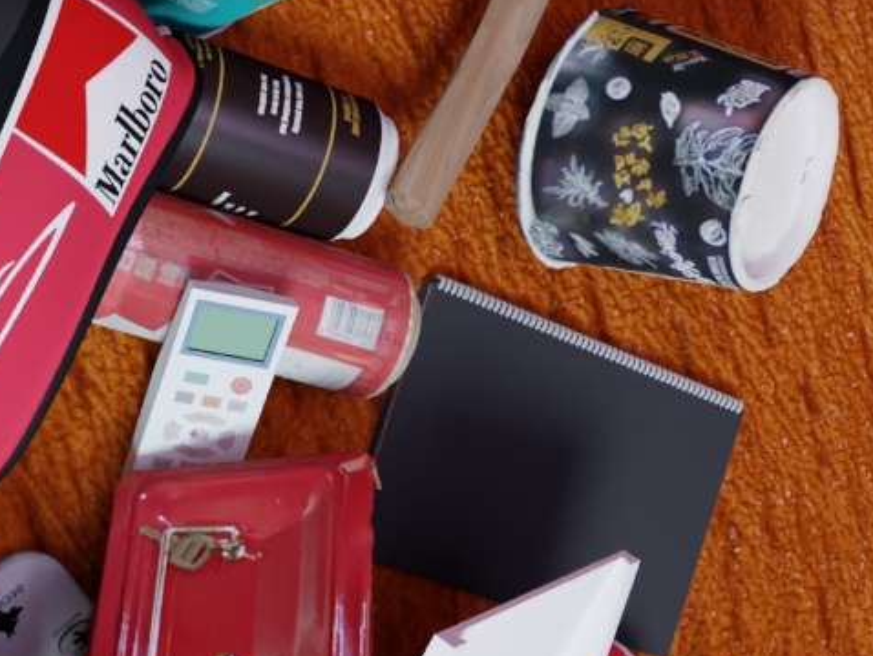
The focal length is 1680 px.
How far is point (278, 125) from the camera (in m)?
0.75
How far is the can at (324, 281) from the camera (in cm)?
79.2
